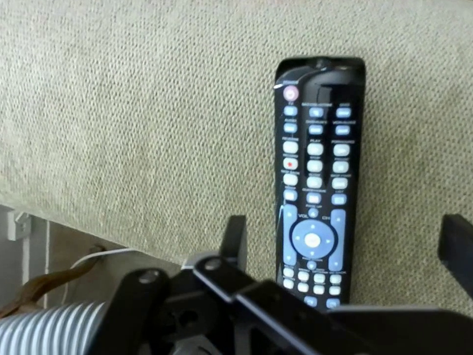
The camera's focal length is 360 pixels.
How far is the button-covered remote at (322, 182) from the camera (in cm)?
20.4
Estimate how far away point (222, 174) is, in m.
0.25
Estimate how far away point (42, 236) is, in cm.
114.0
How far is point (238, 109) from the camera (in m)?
0.24
